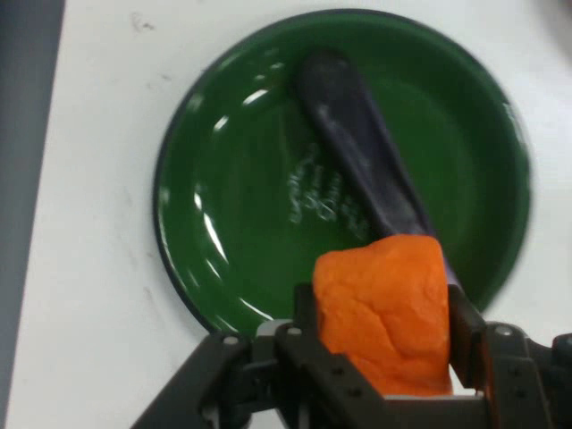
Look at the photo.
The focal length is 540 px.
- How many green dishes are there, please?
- There is one green dish.
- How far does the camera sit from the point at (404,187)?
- 12.6 inches or so.
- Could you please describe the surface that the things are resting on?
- They are resting on a white, slightly marked surface.
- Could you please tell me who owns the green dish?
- Can't tell from the photo.
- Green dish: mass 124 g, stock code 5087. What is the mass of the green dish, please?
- The mass of the green dish is 124 g.
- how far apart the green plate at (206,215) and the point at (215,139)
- I get 2.0 inches.
